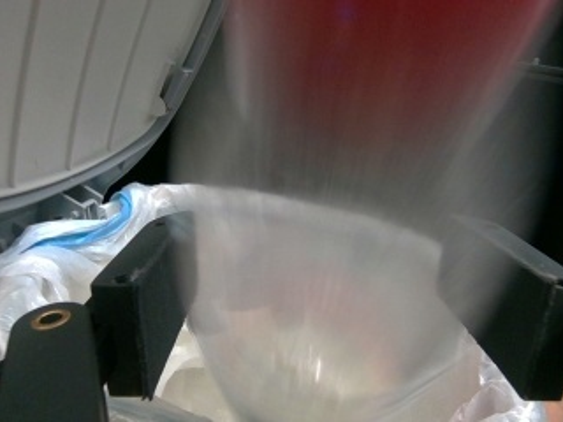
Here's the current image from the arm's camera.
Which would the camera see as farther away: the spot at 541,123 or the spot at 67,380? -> the spot at 541,123
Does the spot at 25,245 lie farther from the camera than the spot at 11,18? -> yes
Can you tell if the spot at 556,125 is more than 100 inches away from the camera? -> no
